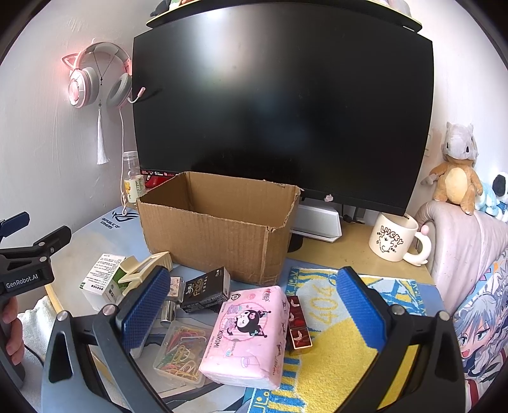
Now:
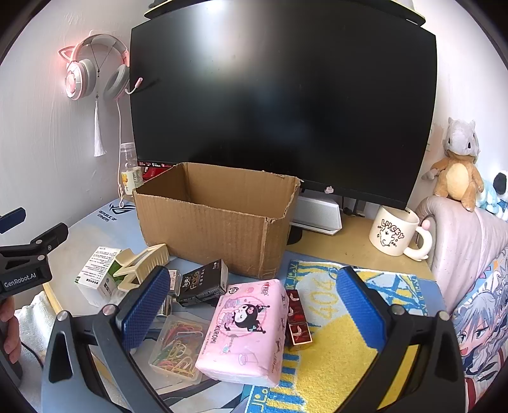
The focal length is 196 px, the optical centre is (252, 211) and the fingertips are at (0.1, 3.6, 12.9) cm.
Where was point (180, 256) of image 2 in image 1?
[183, 264]
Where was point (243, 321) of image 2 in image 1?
[245, 325]
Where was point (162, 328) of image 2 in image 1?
[166, 333]
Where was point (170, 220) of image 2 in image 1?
[173, 228]
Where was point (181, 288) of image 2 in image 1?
[185, 294]
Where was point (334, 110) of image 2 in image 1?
[333, 118]
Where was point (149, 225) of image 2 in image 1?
[152, 233]
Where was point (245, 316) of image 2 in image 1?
[247, 321]
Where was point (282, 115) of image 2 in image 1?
[282, 123]
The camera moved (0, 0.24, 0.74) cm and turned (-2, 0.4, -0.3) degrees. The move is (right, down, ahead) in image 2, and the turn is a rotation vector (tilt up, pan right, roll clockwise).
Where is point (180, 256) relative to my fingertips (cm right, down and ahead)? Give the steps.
In image 1: (183, 264)
Lens distortion: small
With the camera's turn undone = (183, 264) rotated by (2, -0.4, 0.3) degrees = (182, 256)
Shift in x = 182 - 180 = 2 px, too small to triangulate
Depth by eye ≈ 28.0 cm
Right of the camera ≈ -11.1 cm
Down from the camera ≈ 6.9 cm
From the fingertips = (right, down, depth) - fingertips = (-11.1, 6.9, 28.0) - (0.1, 3.6, 12.9) = (-11.2, 3.3, 15.1) cm
Would the fingertips close on that exact spot? no
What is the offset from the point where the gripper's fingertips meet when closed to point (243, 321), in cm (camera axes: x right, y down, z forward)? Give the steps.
In image 1: (245, 325)
Lens distortion: too large to triangulate
Depth by eye ≈ 15.6 cm
Right of the camera ≈ -0.8 cm
Down from the camera ≈ 9.8 cm
From the fingertips = (right, down, depth) - fingertips = (-0.8, 9.8, 15.6) - (0.1, 3.6, 12.9) = (-0.9, 6.2, 2.7) cm
Would the fingertips close on that exact spot? no
